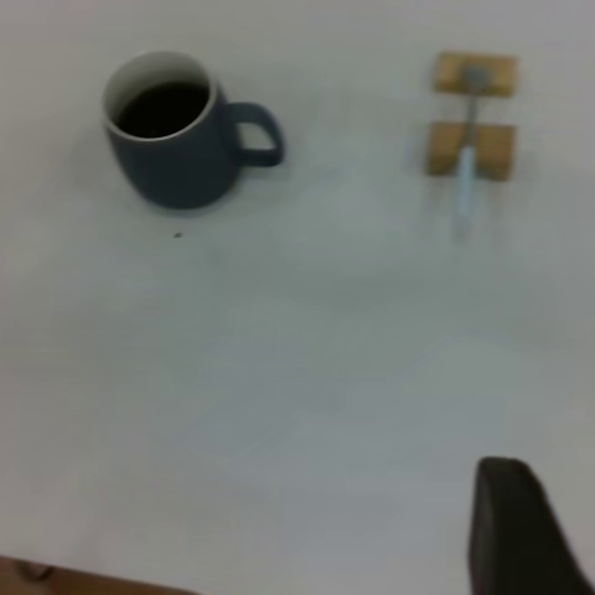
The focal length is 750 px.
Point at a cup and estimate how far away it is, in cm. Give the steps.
Location: (198, 167)
Opposite edges: (144, 53), (226, 190)
Apparent size = sqrt((226 - 144)**2 + (190 - 53)**2) = 160 px
True size ~ 11.1 cm
Distance from the camera = focal length * true size / apparent size = 750 * 11.1 / 160 = 52.0 cm
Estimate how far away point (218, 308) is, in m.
0.544
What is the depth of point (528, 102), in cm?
59.8
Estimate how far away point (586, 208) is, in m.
0.554
